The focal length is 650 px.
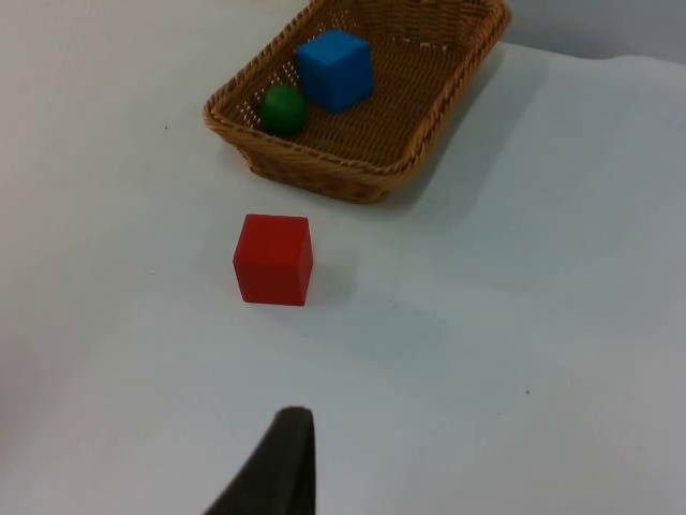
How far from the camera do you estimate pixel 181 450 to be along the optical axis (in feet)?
1.374

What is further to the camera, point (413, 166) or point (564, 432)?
point (413, 166)

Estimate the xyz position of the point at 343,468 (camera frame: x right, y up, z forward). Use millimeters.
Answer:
(1, -119, 406)

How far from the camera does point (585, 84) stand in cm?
66.0

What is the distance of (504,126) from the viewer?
62.3 cm

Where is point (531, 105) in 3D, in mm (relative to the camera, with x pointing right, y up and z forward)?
(184, 167, 641)

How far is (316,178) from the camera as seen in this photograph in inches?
21.41

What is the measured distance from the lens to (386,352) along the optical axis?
0.461 meters

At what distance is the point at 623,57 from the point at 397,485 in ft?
1.733

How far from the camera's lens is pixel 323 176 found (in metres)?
0.535

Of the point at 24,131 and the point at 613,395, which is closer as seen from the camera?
the point at 613,395

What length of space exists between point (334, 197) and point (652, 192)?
26.7 cm

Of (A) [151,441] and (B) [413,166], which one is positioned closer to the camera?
(A) [151,441]

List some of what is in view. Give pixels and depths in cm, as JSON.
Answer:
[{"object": "red cube", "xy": [273, 259], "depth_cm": 45.5}, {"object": "blue cube", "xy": [334, 70], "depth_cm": 58.8}, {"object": "basket", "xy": [354, 177], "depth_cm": 50.1}]

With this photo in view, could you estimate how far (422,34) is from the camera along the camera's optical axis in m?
0.695

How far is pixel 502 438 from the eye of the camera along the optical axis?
1.362ft

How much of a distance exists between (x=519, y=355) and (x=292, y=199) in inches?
9.28

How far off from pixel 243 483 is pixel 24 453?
0.393m
